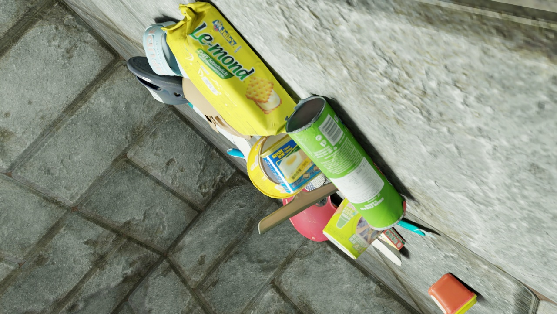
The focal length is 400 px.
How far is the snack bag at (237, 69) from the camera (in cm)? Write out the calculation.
Edge pixels: (179, 8), (284, 131)
Real size across the view ≈ 25.6 cm
Size in the image = √((284 - 179)² + (131 - 8)²) = 162 px
Depth = focal length · real size / size in the image = 400 · 25.6 / 162 = 63.2 cm
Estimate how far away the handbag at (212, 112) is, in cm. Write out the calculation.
Edge pixels: (182, 78), (249, 139)
Real size across the view ≈ 18.8 cm
Size in the image = √((249 - 182)² + (139 - 78)²) = 91 px
Depth = focal length · real size / size in the image = 400 · 18.8 / 91 = 82.6 cm
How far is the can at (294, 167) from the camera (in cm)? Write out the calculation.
Edge pixels: (272, 145), (305, 186)
Real size across the view ≈ 9.0 cm
Size in the image = √((305 - 272)² + (186 - 145)²) = 53 px
Depth = focal length · real size / size in the image = 400 · 9.0 / 53 = 67.9 cm
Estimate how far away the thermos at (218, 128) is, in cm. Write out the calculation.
Edge pixels: (187, 105), (234, 140)
Real size across the view ≈ 18.1 cm
Size in the image = √((234 - 187)² + (140 - 105)²) = 59 px
Depth = focal length · real size / size in the image = 400 · 18.1 / 59 = 122.7 cm
